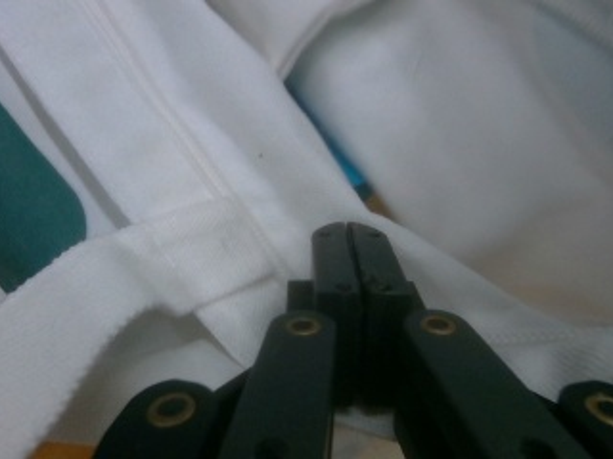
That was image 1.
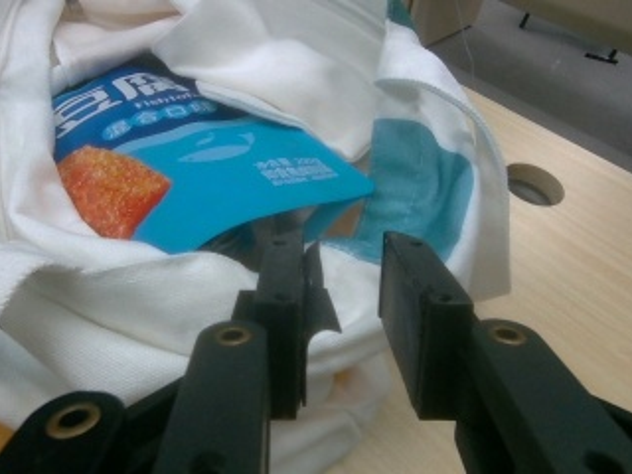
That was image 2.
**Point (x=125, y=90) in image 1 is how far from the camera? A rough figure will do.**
161 mm

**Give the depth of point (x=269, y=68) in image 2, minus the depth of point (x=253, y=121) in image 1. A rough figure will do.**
104 mm

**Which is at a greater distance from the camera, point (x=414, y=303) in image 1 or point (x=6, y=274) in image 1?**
point (x=6, y=274) in image 1

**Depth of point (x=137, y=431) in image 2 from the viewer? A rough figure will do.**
62 mm

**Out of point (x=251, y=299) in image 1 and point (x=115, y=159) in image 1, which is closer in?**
point (x=251, y=299) in image 1

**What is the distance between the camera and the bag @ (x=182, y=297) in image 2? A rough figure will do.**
119 mm

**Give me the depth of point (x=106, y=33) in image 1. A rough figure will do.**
164 mm

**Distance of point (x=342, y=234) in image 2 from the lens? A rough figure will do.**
201 mm

